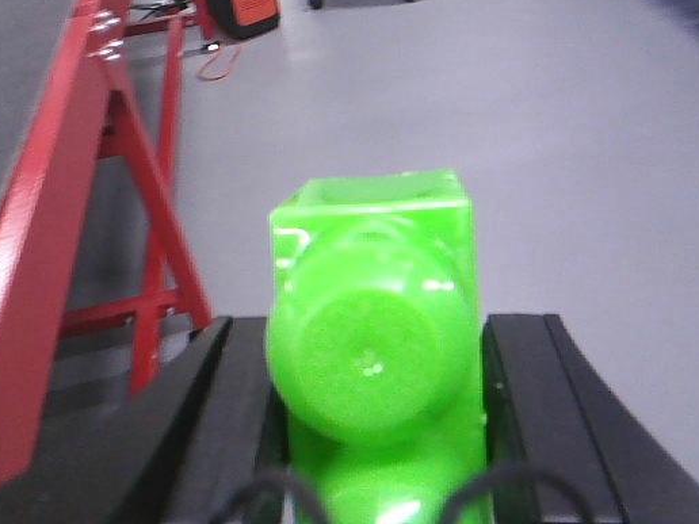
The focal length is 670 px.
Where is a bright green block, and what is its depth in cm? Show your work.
Position in the image: (371, 308)
Endpoints: (266, 357), (481, 343)
Size in the image = √((481 − 266)² + (357 − 343)²) = 215 px
Physical size ≈ 3.0 cm
Depth = focal length × physical size / size in the image = 670 × 3.0 / 215 = 9.3 cm
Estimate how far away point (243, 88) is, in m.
2.268
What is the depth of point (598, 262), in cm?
155.4
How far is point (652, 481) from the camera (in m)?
0.073
